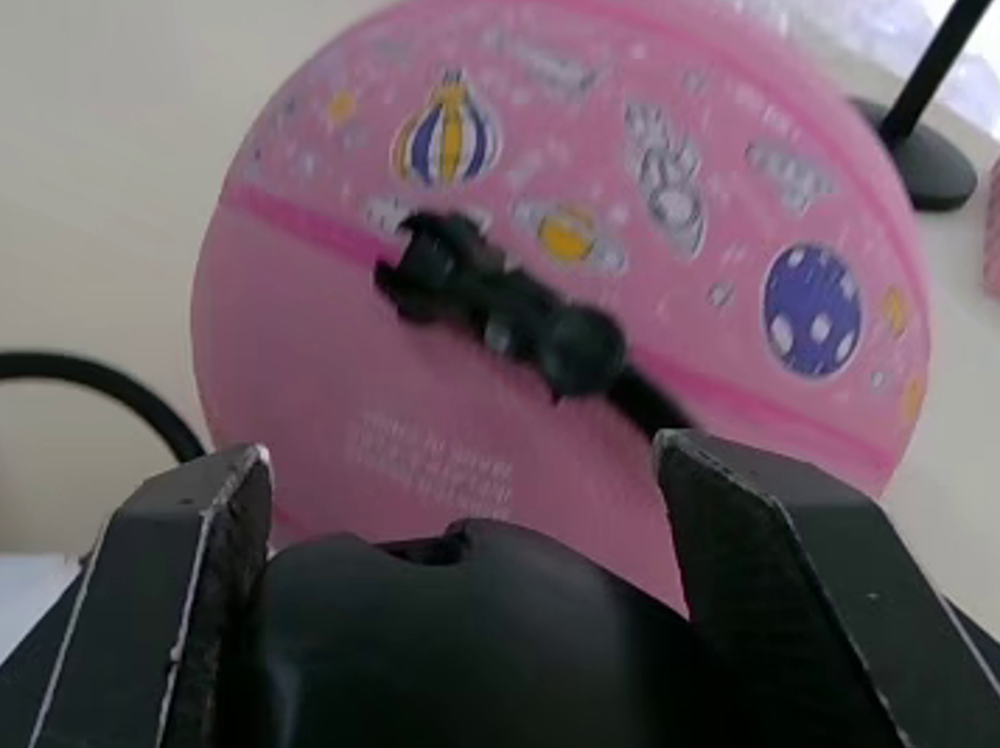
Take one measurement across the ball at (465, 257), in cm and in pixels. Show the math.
Physical span ≈ 15.2 cm
Opposite edges: (217, 216), (927, 333)
Span in the image = √((927 − 217)² + (333 − 216)²) = 720 px
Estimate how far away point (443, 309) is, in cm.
18.5
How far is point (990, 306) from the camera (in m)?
0.504
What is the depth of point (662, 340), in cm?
19.8
